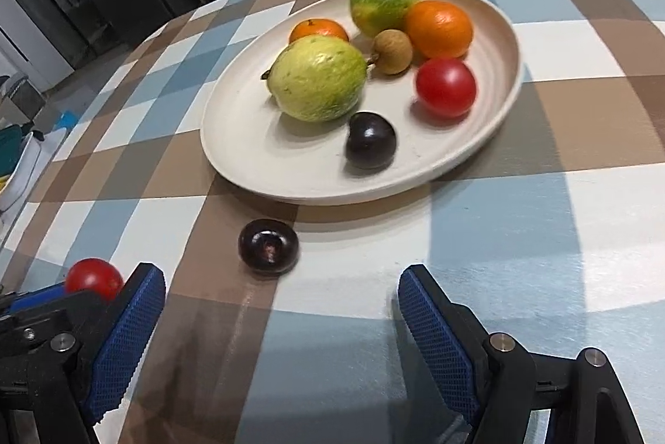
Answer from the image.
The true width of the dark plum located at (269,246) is 27 mm.
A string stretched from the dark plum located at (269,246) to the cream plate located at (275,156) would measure 73 mm.
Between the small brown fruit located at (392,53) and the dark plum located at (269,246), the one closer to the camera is the dark plum.
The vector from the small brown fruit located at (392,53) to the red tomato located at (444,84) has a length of 51 mm.
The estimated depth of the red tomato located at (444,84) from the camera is 160 mm.
